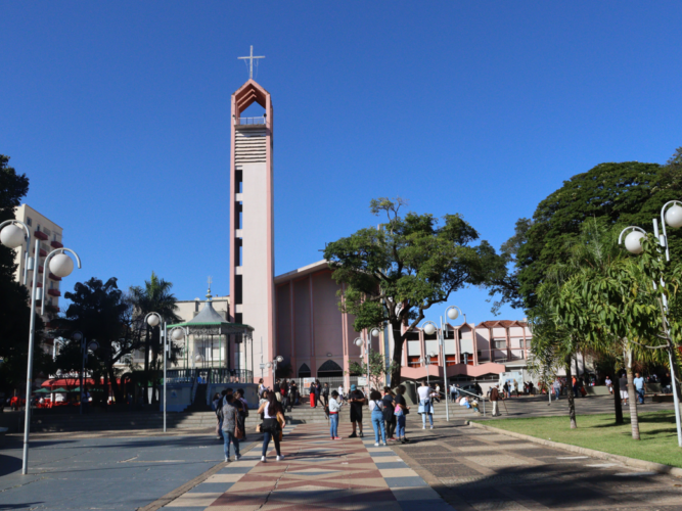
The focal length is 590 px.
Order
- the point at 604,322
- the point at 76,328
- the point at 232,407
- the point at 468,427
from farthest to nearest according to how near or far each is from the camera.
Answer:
the point at 76,328 > the point at 468,427 > the point at 232,407 > the point at 604,322

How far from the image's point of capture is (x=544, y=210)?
36885mm

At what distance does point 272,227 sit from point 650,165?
26.7 meters

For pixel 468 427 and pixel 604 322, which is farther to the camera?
pixel 468 427

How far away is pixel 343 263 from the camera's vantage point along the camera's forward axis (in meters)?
35.7

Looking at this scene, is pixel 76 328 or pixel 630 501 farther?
pixel 76 328

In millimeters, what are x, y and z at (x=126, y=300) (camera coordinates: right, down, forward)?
(-15449, 3277, 42807)

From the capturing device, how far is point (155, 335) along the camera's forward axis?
1693 inches

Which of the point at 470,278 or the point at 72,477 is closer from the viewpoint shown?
the point at 72,477

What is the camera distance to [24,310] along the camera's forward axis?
26.6 m

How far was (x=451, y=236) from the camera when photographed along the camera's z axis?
35833 millimetres

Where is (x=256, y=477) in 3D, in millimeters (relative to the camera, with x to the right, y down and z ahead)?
(-1400, 3668, 9807)

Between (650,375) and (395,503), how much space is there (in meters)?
45.4

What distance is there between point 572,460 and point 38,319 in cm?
2936

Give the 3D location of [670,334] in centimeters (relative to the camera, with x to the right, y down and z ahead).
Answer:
(499, 120, 901)

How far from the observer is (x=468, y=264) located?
33.3 m

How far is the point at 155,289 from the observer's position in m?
45.4

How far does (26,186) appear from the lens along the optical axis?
89.5ft

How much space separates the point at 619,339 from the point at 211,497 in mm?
10779

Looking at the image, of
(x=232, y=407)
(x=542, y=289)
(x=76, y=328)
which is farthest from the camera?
(x=76, y=328)

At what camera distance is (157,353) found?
140 feet

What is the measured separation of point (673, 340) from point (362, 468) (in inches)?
217

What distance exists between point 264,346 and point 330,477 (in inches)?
1408
